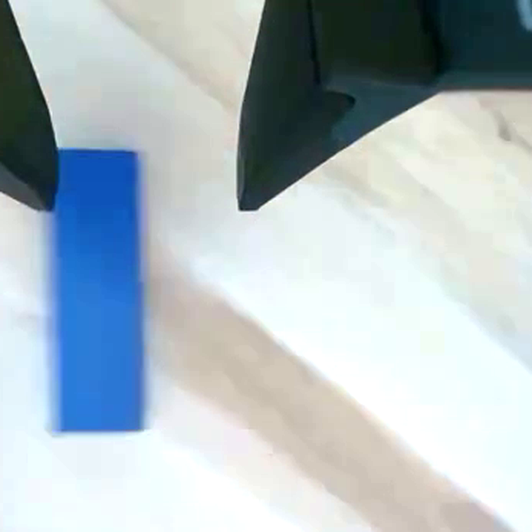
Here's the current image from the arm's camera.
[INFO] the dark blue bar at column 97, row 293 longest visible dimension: 7.4 cm
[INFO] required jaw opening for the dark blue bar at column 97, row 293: 2.3 cm
